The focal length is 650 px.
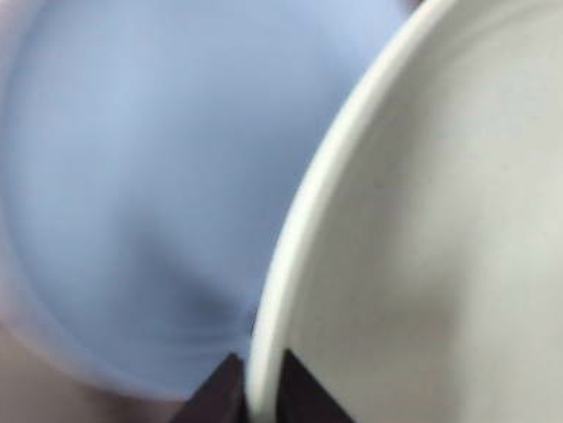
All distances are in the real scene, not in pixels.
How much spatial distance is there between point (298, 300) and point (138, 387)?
15.7cm

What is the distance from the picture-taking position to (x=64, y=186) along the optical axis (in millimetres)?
239

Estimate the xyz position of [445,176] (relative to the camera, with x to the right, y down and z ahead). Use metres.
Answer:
(0.037, -0.008, 0.150)

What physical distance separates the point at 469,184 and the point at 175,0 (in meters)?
0.139

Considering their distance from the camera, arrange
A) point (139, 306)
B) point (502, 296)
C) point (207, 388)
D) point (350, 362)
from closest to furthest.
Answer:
point (207, 388) < point (350, 362) < point (502, 296) < point (139, 306)

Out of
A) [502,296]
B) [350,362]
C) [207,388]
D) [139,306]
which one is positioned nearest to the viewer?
[207,388]

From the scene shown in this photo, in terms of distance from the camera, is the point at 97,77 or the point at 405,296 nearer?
the point at 405,296

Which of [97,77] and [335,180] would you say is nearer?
[335,180]

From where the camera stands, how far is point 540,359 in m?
0.172

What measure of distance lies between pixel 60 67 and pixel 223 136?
0.237ft

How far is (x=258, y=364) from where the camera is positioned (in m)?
0.097

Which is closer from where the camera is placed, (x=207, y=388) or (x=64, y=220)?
(x=207, y=388)

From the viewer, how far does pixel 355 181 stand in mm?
132

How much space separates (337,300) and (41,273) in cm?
14.2

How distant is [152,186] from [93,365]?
74 mm

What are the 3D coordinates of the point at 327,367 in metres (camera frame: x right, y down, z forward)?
(0.010, 0.033, 0.137)

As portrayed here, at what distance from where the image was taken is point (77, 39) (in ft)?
0.743

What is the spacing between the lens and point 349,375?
141mm

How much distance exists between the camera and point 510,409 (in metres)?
0.168

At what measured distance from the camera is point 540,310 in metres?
0.170

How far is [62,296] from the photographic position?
0.244 meters

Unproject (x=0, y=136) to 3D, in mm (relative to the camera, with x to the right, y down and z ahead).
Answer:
(-94, -25, 217)

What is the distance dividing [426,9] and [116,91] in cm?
15.7
